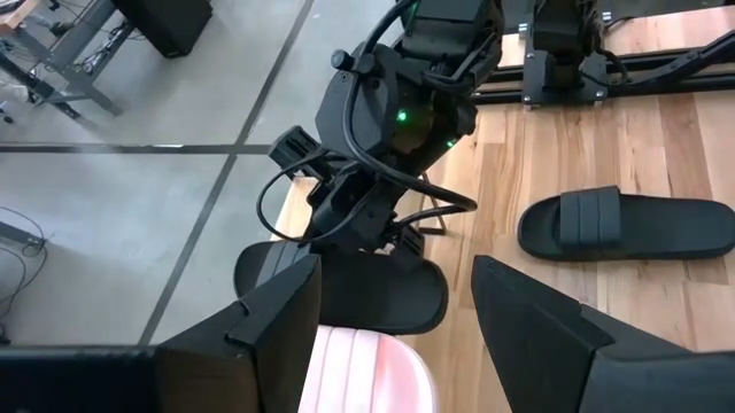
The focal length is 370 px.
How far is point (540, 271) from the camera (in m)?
0.51
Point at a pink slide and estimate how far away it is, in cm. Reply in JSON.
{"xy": [369, 376], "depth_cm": 32.4}
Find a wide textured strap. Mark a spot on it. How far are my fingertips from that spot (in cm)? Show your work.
Where the fingertips would meet: at (404, 274), depth ~ 11.0 cm
Wide textured strap: at (590, 230), depth ~ 46.9 cm
Ahead = object depth - fingertip depth = 46.9 - 11.0 = 35.9 cm
Right of the fingertips ~ 27.1 cm
Down from the fingertips ~ 0.6 cm
Total distance = sqrt(ahead**2 + right**2 + down**2) = sqrt(35.9**2 + 27.1**2 + 0.6**2) = 45.0 cm
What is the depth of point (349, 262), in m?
0.41
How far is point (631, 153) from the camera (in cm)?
55.3
